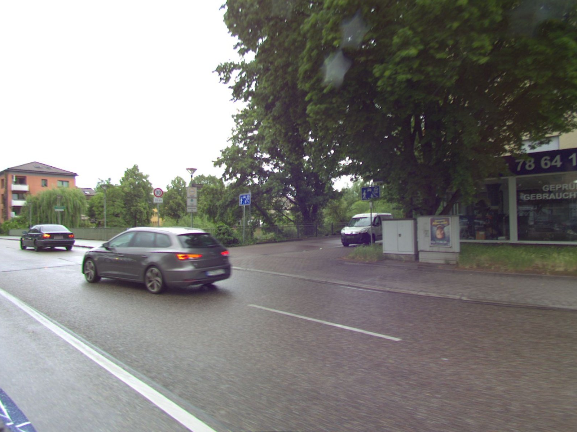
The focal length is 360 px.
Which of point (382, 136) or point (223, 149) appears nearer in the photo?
point (382, 136)

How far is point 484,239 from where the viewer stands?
1723cm

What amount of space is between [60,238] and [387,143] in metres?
16.9

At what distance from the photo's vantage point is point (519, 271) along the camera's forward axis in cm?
960

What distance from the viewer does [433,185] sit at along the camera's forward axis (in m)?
12.2

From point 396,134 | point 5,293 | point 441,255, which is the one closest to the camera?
point 5,293

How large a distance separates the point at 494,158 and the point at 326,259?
20.4 ft

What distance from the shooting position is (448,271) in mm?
10400

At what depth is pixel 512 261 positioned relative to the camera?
1013cm

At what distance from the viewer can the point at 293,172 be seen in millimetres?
29278

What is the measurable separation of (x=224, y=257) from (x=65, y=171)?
261 ft

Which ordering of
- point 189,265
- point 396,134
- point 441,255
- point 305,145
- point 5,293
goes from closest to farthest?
point 189,265, point 5,293, point 441,255, point 396,134, point 305,145

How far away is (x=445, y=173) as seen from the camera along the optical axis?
38.8ft

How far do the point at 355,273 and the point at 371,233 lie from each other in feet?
30.5

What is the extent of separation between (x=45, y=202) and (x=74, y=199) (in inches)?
157

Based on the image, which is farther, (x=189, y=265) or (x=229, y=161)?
(x=229, y=161)

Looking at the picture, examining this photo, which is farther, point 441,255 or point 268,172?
point 268,172

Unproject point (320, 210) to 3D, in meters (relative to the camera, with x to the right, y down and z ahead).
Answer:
(2.69, -0.49, 30.21)

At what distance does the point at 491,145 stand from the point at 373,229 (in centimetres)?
845

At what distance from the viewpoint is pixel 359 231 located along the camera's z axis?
19.4m

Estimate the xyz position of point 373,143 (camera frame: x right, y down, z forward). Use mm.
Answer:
(2927, -2443, 12459)

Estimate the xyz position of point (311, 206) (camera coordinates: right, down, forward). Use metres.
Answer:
(1.93, -0.76, 29.95)

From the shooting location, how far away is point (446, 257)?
11.2 metres
